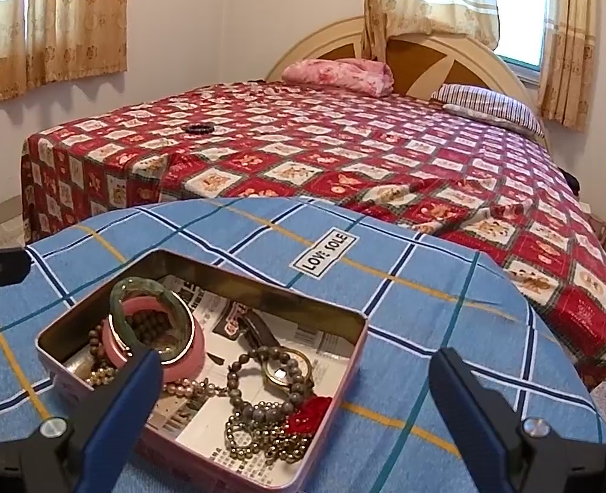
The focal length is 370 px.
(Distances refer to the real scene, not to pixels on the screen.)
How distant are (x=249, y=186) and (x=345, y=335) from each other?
368 mm

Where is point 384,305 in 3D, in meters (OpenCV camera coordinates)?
(0.075, 0.054, 0.330)

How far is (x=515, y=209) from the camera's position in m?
0.567

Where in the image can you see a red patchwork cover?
[364, 141]

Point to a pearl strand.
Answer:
(183, 389)

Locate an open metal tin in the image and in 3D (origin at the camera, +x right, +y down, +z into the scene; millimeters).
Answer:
(288, 491), at (-6, 113, 143)

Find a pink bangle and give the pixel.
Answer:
[188, 351]

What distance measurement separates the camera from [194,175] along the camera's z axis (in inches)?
24.45

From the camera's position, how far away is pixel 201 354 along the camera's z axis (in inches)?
10.00

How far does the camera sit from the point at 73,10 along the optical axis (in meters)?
1.367

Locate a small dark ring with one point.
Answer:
(200, 130)

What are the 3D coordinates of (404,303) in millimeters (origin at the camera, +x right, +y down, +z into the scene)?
(95, 53, 334)

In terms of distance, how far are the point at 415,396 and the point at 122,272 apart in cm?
24.7

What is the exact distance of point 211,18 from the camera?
2.346 metres

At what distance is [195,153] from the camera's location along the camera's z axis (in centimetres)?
68.5

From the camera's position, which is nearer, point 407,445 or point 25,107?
point 407,445

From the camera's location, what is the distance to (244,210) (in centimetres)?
45.9

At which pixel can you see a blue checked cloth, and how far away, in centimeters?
(424, 300), 33.6 centimeters

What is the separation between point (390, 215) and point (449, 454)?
0.363 metres

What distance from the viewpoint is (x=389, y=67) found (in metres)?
2.083

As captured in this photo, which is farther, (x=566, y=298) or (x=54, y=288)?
(x=566, y=298)

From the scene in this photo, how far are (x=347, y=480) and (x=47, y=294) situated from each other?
30.5 cm

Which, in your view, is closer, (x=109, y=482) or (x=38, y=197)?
(x=109, y=482)
